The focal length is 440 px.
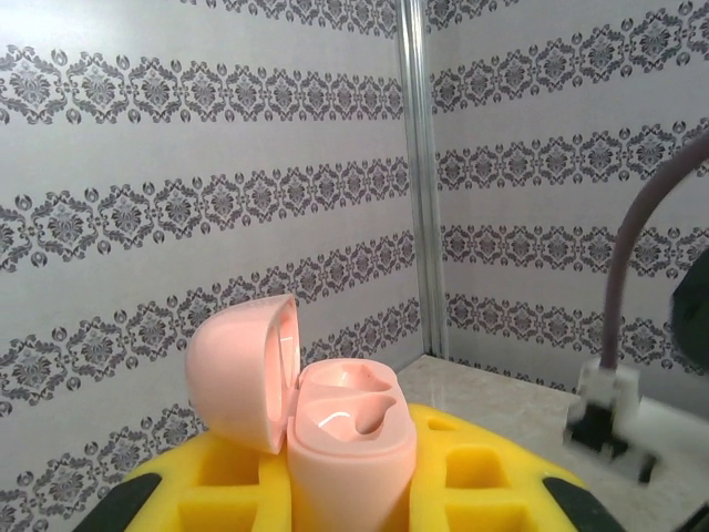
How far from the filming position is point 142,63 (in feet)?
1.571

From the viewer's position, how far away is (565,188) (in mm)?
650

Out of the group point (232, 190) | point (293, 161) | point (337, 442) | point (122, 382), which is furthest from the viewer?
point (293, 161)

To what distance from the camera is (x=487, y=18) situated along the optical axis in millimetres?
670

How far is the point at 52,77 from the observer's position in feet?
1.386

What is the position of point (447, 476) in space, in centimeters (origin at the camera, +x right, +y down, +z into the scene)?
(1.6, 3.4, 7.1)

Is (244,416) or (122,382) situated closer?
(244,416)

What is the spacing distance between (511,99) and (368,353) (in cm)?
47.7

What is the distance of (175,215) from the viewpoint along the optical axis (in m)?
0.518

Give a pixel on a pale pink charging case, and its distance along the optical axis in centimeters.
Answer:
(346, 444), 6.4 centimeters

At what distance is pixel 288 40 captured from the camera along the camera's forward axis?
0.609 meters

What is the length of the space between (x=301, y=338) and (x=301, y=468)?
0.610m

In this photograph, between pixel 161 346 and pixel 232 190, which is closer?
pixel 161 346

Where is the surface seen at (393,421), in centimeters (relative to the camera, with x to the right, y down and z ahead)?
(0.8, 2.5, 7.0)

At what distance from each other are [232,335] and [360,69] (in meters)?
0.725

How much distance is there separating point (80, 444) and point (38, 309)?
153 mm

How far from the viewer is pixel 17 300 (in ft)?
1.365

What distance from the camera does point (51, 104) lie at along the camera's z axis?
0.424 m
